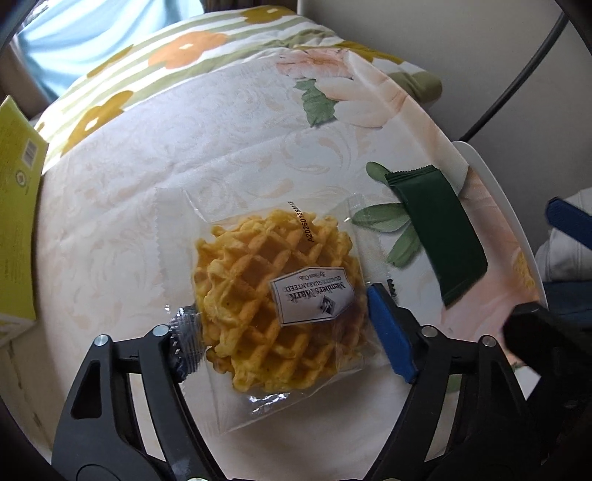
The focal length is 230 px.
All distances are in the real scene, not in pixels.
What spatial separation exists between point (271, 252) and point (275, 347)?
37mm

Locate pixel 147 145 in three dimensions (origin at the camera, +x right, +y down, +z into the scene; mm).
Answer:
(-125, -68, 154)

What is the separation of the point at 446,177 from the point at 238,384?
7.32 inches

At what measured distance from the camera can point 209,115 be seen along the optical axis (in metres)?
0.166

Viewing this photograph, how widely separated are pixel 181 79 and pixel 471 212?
2.222 ft

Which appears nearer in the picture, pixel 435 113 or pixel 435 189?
pixel 435 189

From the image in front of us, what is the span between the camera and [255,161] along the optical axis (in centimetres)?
14.9

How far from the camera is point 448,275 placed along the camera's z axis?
11.9cm

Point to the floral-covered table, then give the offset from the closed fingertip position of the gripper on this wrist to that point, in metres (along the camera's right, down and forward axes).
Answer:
(185, 148), offset (-0.084, -0.094, 0.022)

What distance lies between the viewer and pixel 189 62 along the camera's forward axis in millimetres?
495

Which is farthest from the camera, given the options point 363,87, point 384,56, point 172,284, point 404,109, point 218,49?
point 218,49

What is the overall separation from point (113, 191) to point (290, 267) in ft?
0.515

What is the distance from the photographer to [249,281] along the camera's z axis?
8.2 cm

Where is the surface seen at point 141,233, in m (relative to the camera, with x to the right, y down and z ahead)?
(-0.103, 0.005, 0.127)

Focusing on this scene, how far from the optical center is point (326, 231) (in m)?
0.105

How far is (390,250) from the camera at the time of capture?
13.0cm

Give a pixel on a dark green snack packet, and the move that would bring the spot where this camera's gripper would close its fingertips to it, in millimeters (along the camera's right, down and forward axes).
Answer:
[436,237], offset (91, -28, -4)

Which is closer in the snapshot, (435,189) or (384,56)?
(435,189)

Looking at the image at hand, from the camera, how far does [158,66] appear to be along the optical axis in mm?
491
